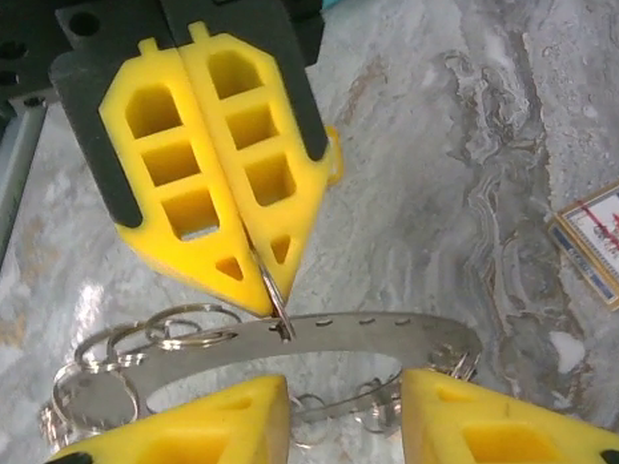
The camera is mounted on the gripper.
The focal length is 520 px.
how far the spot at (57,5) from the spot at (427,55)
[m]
0.30 m

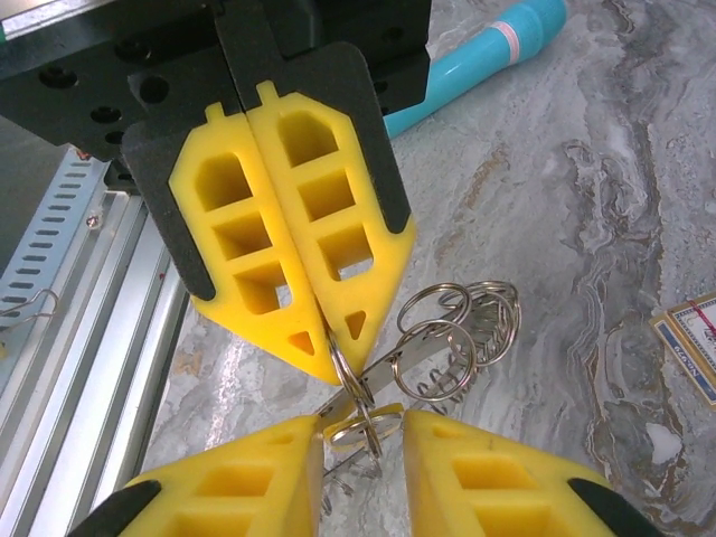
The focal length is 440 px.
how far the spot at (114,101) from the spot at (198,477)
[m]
0.08 m

